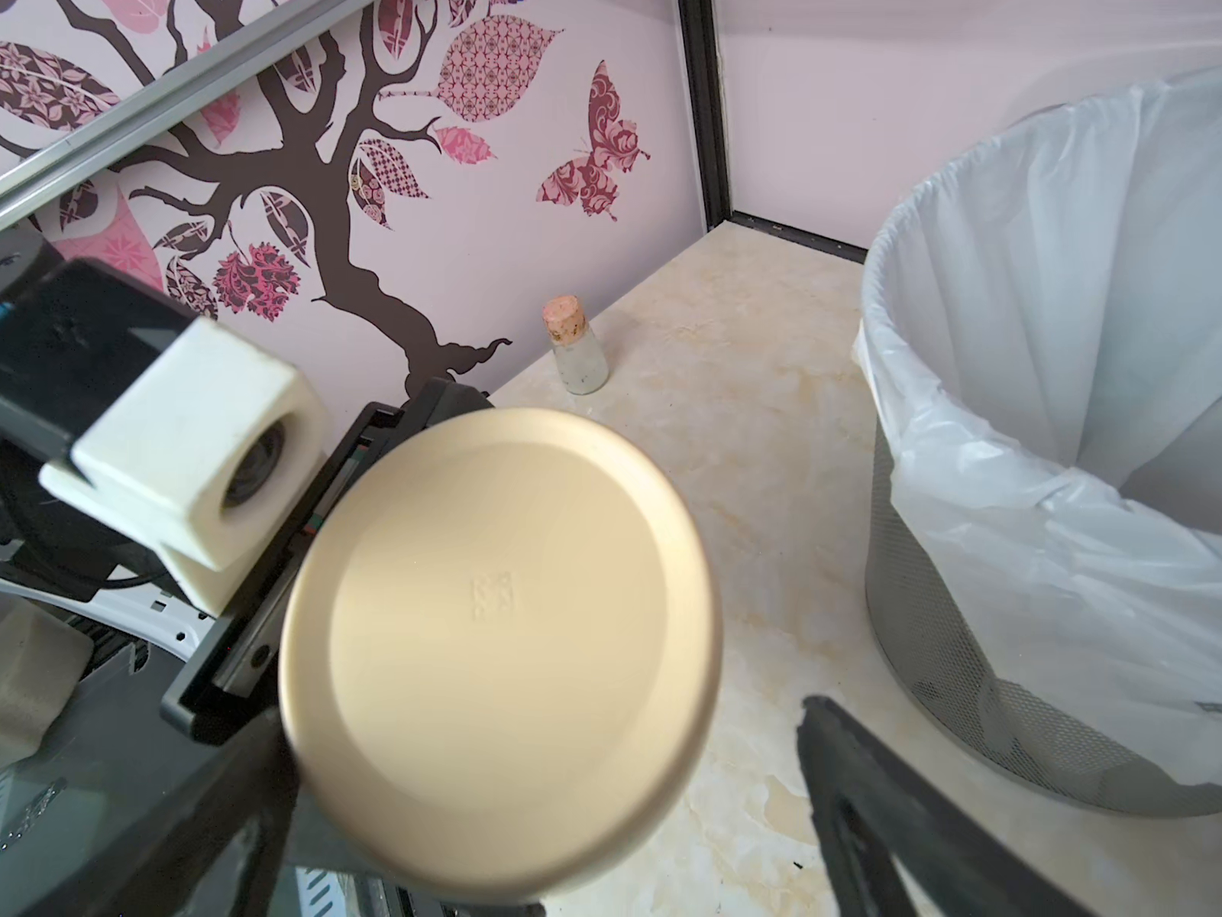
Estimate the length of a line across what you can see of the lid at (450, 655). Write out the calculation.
Real size: about 7.7 cm
Edge pixels: (280, 655), (720, 655)
Apparent size = 720 - 280 = 440 px
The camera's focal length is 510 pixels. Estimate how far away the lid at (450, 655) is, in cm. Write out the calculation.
Distance from the camera = focal length * real size / apparent size = 510 * 7.7 / 440 = 8.9 cm
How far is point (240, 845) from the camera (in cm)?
8.2
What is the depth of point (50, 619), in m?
0.672
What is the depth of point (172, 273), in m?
0.544
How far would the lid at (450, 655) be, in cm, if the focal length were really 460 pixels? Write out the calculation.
Distance from the camera = focal length * real size / apparent size = 460 * 7.7 / 440 = 8.1 cm
